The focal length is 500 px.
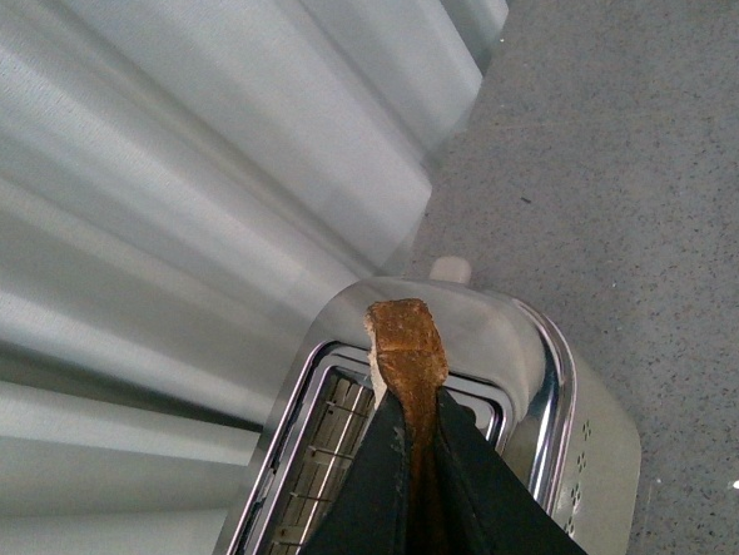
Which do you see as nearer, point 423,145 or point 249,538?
point 249,538

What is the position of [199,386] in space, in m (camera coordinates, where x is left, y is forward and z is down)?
(0.125, 0.363, 0.080)

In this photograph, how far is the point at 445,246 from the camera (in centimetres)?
49.5

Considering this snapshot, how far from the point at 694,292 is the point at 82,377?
1.362 ft

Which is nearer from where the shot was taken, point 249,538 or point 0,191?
point 249,538

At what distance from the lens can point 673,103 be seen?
417 mm

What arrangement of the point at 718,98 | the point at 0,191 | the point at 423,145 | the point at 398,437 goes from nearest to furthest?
the point at 398,437 < the point at 0,191 < the point at 718,98 < the point at 423,145

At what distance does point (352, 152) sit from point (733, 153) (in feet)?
0.974

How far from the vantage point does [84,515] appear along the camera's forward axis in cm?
30.6

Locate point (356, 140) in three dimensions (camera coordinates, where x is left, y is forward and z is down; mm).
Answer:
(12, 449, -122)

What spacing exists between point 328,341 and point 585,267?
0.775ft

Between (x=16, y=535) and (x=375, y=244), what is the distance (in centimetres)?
38.1

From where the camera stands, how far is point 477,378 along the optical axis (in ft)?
0.697

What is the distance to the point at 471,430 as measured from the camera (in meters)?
0.083

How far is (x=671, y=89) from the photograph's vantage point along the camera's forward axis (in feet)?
1.388

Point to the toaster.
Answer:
(460, 395)

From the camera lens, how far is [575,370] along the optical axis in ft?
0.665

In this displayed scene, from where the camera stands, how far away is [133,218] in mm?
343

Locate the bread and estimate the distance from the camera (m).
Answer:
[408,357], 0.100 m
